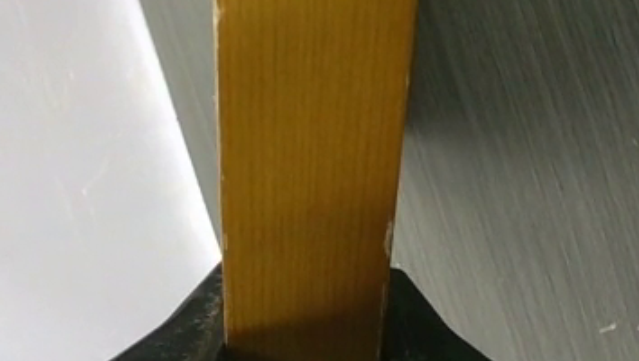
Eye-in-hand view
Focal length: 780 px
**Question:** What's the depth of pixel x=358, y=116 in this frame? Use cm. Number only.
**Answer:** 9

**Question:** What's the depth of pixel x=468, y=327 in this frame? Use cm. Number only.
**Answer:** 44

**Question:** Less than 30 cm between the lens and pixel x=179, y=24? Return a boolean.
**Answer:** False

